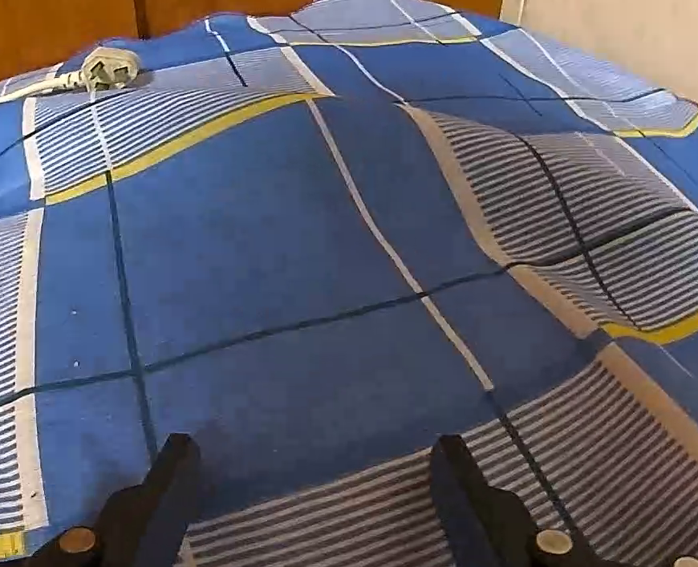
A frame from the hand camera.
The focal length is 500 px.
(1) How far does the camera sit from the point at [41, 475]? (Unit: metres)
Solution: 0.106 m
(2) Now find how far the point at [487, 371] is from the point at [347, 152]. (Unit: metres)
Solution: 0.106 m
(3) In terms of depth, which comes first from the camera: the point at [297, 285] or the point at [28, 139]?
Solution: the point at [297, 285]
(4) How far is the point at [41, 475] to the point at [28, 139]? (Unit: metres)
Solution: 0.178 m
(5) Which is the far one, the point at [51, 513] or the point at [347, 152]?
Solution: the point at [347, 152]
